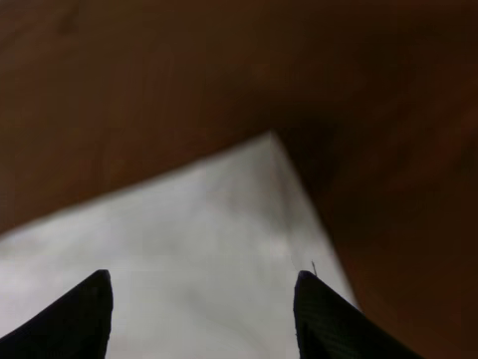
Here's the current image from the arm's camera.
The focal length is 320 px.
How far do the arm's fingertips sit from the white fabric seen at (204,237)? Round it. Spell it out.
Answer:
thirteen centimetres
